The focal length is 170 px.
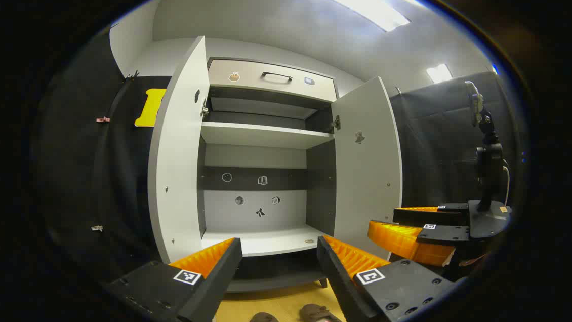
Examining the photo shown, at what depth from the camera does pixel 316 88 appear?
24.06 inches

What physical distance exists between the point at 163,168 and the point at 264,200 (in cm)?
59.6

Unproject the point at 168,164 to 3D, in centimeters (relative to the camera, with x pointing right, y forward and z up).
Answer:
(-18.7, 21.0, -0.5)

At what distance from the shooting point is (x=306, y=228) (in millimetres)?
727

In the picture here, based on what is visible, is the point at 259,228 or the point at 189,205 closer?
the point at 189,205

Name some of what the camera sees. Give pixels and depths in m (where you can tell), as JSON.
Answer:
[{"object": "open shoe cabinet", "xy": [264, 241], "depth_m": 0.546}, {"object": "yellow floor", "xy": [280, 307]}, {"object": "dark handle", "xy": [277, 75], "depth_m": 0.562}]

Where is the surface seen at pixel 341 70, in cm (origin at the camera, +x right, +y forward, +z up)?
(100.6, 235.3, 183.0)

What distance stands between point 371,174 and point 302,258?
1.989 feet

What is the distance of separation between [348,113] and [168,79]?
1.21 metres

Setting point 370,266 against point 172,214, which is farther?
point 172,214

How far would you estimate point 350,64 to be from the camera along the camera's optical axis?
7.197ft

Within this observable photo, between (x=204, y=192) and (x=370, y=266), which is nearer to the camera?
(x=370, y=266)

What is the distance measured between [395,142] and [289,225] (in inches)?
25.69

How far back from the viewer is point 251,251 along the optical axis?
449mm

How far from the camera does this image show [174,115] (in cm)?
21.7

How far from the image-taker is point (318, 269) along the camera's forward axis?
1.874ft

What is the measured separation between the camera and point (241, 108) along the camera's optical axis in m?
0.71

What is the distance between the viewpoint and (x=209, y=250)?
0.10m
